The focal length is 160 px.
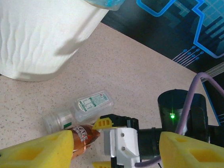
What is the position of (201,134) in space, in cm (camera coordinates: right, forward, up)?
(13.4, 22.8, -7.5)

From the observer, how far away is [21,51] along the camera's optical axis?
0.893ft

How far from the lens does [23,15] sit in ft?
0.684

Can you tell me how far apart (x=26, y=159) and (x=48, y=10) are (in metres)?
0.191

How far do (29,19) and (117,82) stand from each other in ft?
1.178

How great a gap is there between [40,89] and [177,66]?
726 mm

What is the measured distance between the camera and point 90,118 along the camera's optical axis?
0.370 m

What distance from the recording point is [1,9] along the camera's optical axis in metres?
0.206

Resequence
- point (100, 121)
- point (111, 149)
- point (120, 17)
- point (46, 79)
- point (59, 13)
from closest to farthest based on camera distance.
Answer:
point (59, 13) → point (111, 149) → point (100, 121) → point (46, 79) → point (120, 17)

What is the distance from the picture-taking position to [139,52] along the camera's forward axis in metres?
0.707

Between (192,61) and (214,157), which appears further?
(192,61)

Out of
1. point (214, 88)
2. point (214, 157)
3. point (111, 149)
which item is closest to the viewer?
point (214, 157)

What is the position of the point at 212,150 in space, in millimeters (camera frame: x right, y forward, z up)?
(44, 67, -29)

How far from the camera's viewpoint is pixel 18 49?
26.6 centimetres

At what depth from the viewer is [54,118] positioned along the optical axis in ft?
1.092

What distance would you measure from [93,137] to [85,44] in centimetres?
32.8

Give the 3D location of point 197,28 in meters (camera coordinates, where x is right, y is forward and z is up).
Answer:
(0.392, 0.693, 0.254)

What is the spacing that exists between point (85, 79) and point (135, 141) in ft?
0.845

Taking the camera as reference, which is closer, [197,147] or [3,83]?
[197,147]

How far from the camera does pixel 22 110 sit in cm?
33.2

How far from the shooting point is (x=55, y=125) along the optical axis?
1.061 feet

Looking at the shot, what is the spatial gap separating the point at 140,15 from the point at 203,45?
15.12 inches

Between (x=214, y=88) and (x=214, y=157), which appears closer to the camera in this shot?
(x=214, y=157)
